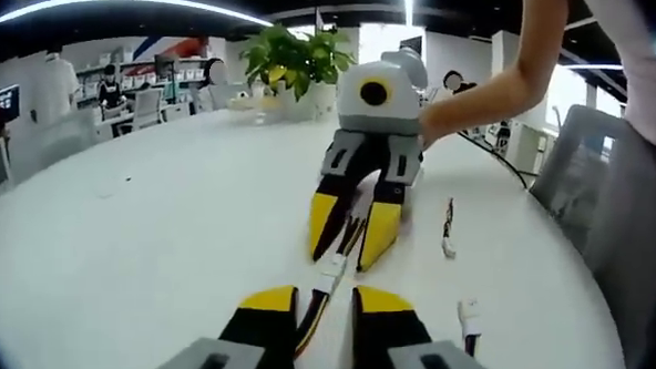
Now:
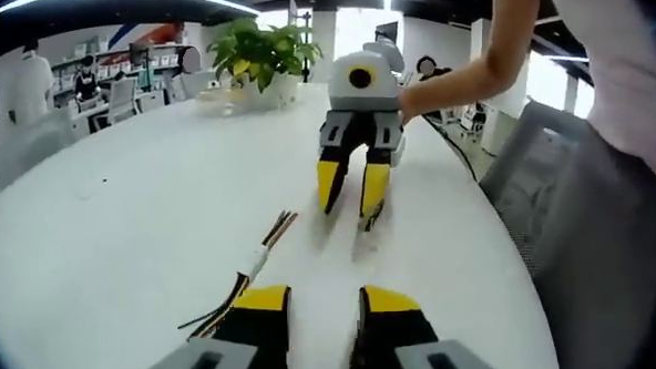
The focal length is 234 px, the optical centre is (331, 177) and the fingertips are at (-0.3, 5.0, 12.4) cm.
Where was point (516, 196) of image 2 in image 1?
[564, 200]
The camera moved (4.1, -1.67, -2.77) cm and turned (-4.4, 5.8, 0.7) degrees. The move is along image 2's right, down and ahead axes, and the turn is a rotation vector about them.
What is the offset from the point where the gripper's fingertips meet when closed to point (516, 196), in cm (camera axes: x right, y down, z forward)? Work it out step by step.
Match in image 1: (564, 200)
Lens distortion: too large to triangulate
Estimated depth ≈ 22.9 cm
Right of the camera ≈ 23.8 cm
Down from the camera ≈ 2.4 cm
Offset = (right, down, depth) − fingertips = (23.8, 2.4, 22.9) − (-0.3, 5.0, 12.4) = (24.1, -2.6, 10.5) cm
If I closed now, would that point be between the fingertips? no
